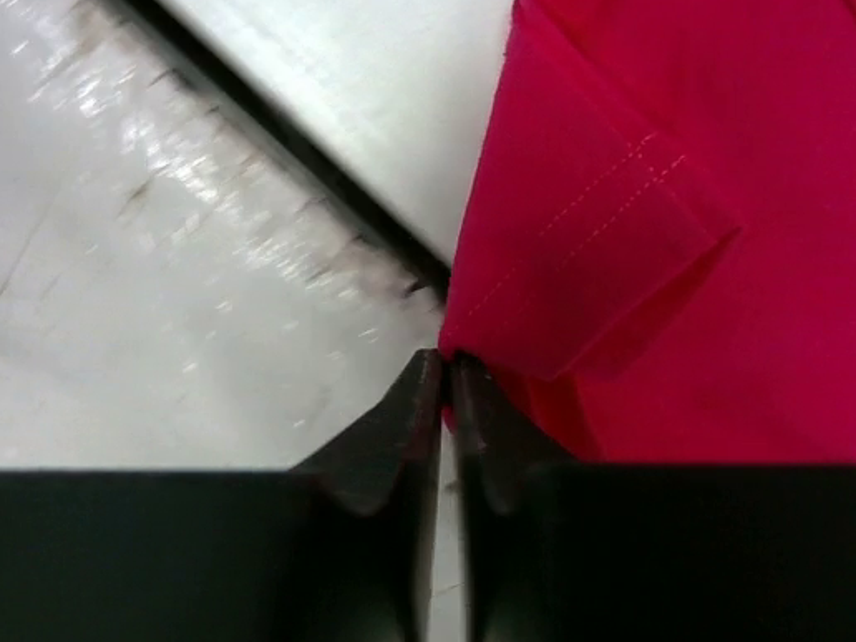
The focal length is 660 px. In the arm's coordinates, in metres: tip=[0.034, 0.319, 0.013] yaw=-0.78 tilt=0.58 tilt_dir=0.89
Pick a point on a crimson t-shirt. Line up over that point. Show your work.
Crimson t-shirt: pixel (783, 128)
Spot straight below the gripper: (448, 351)
Error right in the image: about 0.072 m
Error up in the image: about 0.052 m
Image right, in the arm's axes = (cos(yaw), sin(yaw)) = (cos(-0.78), sin(-0.78)) = (0.711, -0.703)
Image up, in the arm's axes = (-sin(yaw), cos(yaw)) = (0.703, 0.711)
Move = error right * image right + error up * image up = 0.072 * (0.711, -0.703) + 0.052 * (0.703, 0.711) = (0.088, -0.014) m
New position = tip + move = (0.034, 0.319) + (0.088, -0.014) = (0.122, 0.305) m
Length of the move = sqrt(0.088^2 + (-0.014)^2) = 0.089 m
Already lined up (within 0.02 m)? 0.089 >= 0.02, so no
